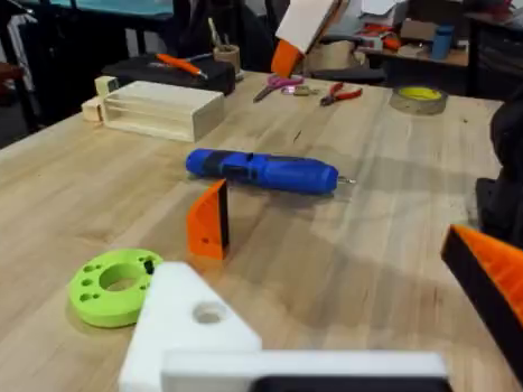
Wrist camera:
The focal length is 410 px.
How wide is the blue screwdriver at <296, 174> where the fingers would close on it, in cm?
4.2 centimeters
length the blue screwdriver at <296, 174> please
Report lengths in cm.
23.3 centimeters
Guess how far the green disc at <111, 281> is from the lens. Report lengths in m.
0.389 meters
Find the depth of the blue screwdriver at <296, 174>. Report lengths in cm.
51.3 centimeters
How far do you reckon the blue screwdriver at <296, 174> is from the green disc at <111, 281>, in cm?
25.1 centimeters
